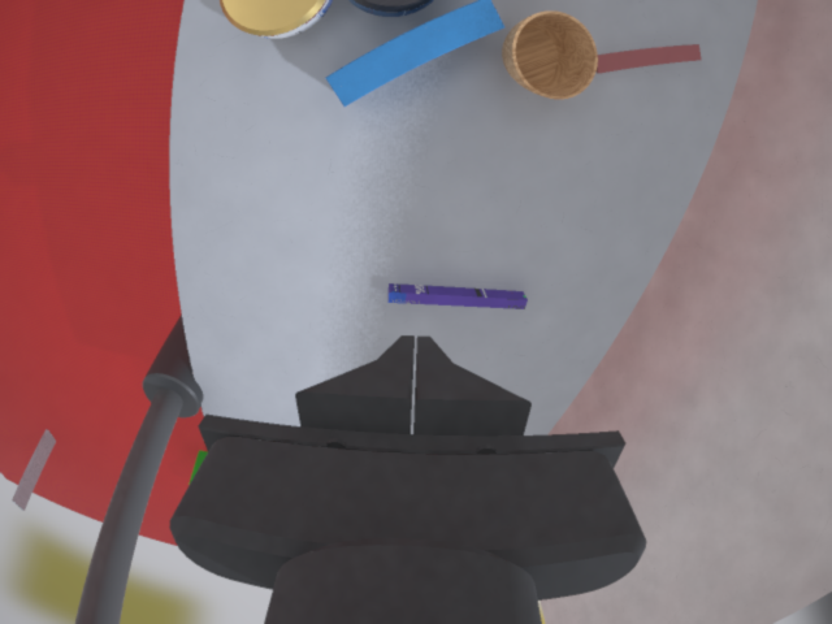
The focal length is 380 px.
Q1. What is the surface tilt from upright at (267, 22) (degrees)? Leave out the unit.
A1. 89

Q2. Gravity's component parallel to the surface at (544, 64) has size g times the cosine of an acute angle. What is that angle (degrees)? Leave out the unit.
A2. 90

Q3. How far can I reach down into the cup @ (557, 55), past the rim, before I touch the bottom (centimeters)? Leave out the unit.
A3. 5.0

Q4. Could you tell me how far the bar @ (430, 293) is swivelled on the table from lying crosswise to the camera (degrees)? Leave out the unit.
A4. 7

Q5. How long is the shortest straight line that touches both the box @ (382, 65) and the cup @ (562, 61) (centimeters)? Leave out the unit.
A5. 0.7

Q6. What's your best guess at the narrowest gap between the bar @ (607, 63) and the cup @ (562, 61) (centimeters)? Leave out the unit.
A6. 3.2

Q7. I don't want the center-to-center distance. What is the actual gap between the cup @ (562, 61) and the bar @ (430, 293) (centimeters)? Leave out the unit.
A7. 20.2

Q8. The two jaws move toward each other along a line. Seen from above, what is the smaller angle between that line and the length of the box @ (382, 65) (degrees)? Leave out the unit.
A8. 30

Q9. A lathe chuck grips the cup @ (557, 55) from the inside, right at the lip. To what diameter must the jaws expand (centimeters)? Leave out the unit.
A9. 6.4

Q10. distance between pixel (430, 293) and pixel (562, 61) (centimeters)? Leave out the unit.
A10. 24.9

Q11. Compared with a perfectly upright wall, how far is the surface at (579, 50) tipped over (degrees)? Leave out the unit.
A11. 7

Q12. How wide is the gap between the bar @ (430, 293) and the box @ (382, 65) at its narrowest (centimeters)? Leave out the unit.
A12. 17.8

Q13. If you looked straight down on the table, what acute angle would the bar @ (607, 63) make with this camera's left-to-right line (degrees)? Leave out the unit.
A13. 20

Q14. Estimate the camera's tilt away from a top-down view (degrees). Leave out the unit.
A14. 37

